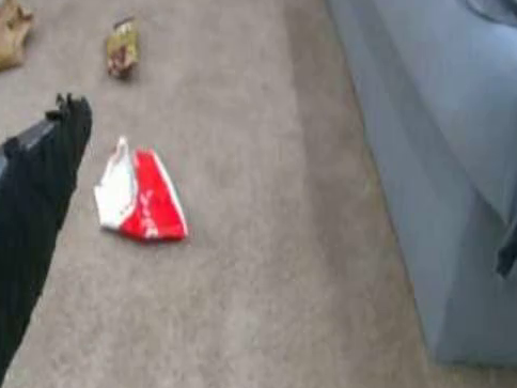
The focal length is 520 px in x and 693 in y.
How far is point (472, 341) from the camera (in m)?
0.56
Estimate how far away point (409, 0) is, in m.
0.62
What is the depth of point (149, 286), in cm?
62.5
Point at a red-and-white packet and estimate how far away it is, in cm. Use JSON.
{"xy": [138, 200], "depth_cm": 68.2}
